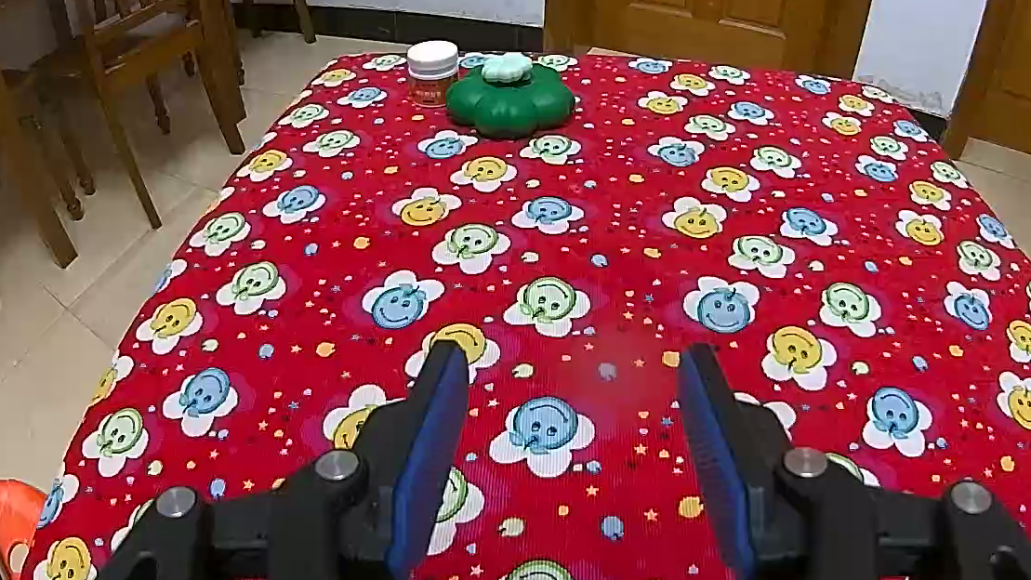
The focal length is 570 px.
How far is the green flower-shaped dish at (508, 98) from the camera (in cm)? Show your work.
Real size ≈ 9.4 cm
Edge pixels: (446, 106), (573, 98)
Apparent size = √((573 - 446)² + (106 - 98)²) = 127 px
Distance from the camera = focal length · real size / apparent size = 570 · 9.4 / 127 = 42.2 cm
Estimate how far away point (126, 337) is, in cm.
23.0
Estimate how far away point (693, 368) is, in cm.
10.8
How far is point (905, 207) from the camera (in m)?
0.354
